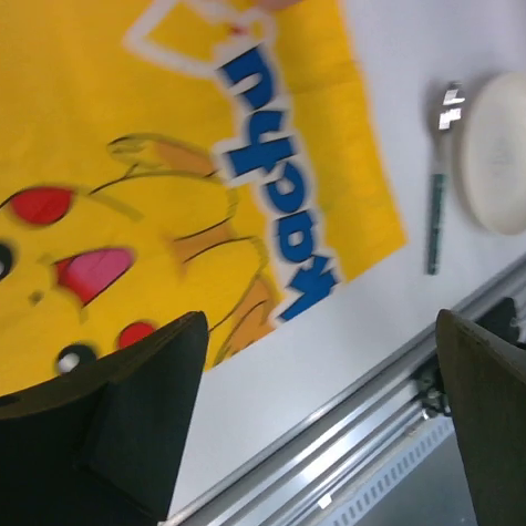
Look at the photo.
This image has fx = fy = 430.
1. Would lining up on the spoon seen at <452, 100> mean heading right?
yes
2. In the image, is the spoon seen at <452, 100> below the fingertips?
no
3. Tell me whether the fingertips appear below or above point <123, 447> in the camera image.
above
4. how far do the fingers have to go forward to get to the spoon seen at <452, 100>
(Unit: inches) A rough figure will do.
14 in
